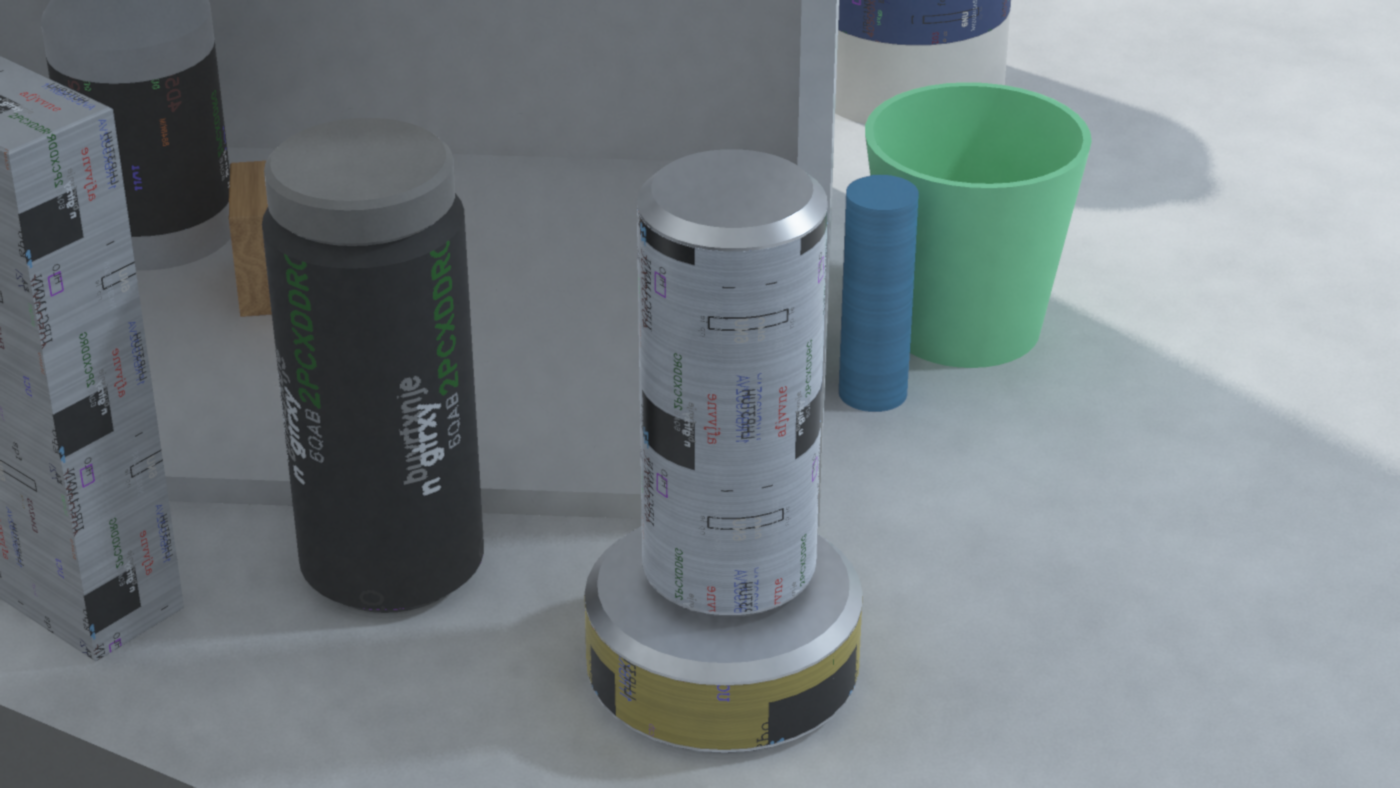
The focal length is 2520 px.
Operator: Between the cylinder near (877, 292) and the jar near (375, 361), which is at greater depth? Reply in plain English.
Robot: Depth comparison of the cylinder near (877, 292) and the jar near (375, 361): the farther is the cylinder.
Operator: Pick the farther one: the can near (730, 379) or point (246, 27). Reply in plain English.
Robot: As for the can near (730, 379) and point (246, 27), the farther away is point (246, 27).
Operator: How far away does point (488, 394) sit from the point where this was shot (cm)? Reply in plain English.
Robot: The range from the camera to point (488, 394) is 89.8 centimeters.
Operator: Which is more close to camera, point (378, 437) or the cup near (981, 228)? Reply in plain English.
Robot: From the camera's viewpoint, the closer of point (378, 437) and the cup near (981, 228) is point (378, 437).
Operator: what depth is point (885, 232) at
Measure in cm. Reply in plain English.
Robot: From the lens, point (885, 232) is about 86.6 centimeters away.
Operator: Need to know the nearer one: point (545, 505) or point (747, 682). Reply in plain English.
Robot: Checking point (545, 505) against point (747, 682), the one with less depth is point (747, 682).
